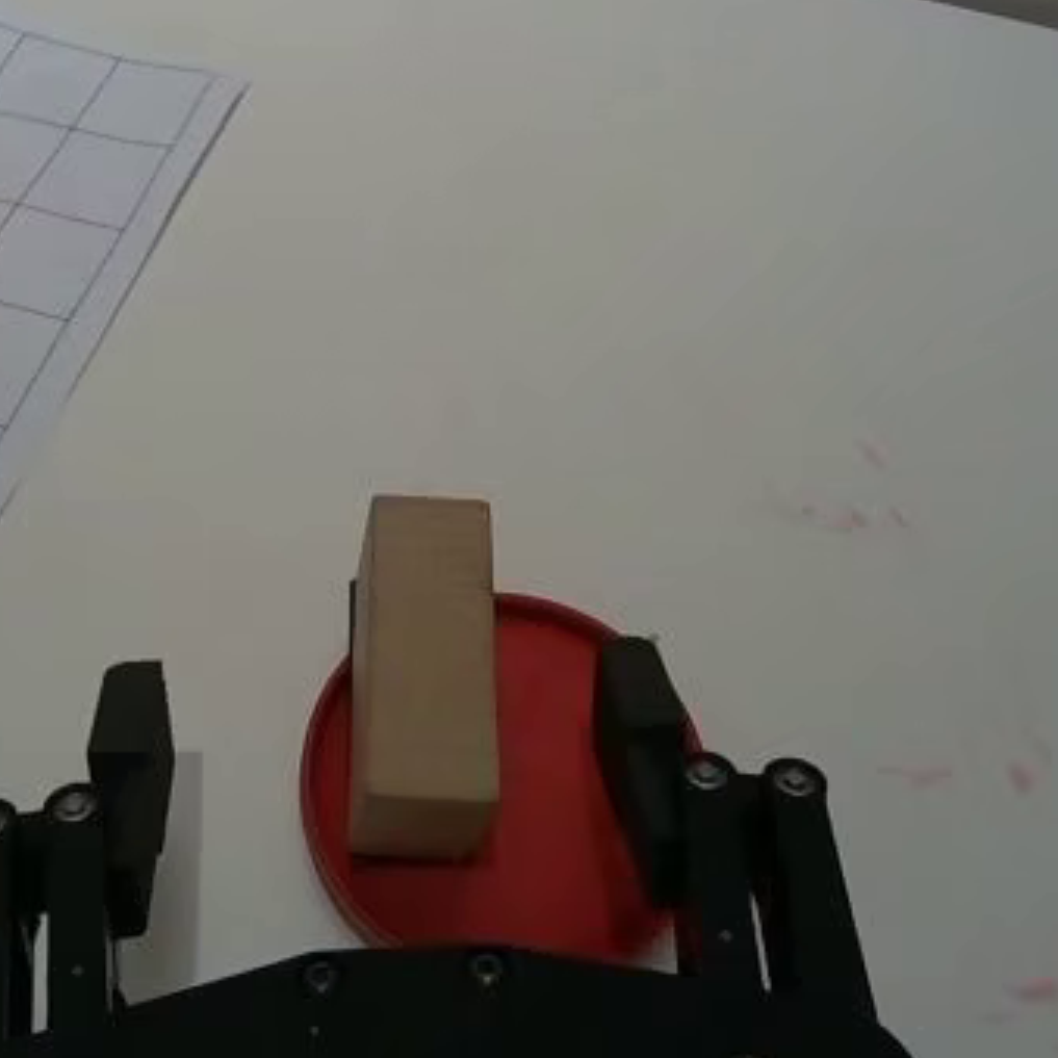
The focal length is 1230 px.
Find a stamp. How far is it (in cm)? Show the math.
Location: (426, 675)
Edge pixels: (424, 497), (424, 859)
Apparent span = 859 − 497 = 362 px
Real span ≈ 5.3 cm
Depth = focal length × real span / apparent span = 1230 × 5.3 / 362 = 18.0 cm
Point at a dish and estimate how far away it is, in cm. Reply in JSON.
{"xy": [550, 753], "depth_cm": 19.8}
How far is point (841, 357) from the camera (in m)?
0.262
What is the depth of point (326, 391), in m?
0.250
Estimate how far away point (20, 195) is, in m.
0.278
